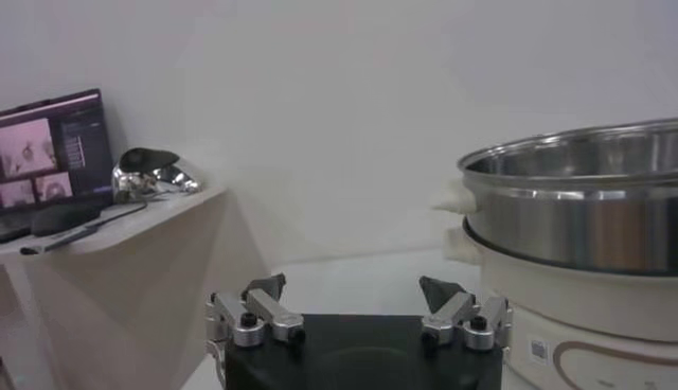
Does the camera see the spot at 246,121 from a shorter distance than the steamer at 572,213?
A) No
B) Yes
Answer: A)
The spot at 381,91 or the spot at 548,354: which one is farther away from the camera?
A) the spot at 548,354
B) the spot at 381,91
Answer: B)
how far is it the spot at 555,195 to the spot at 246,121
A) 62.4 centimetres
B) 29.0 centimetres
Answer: A)
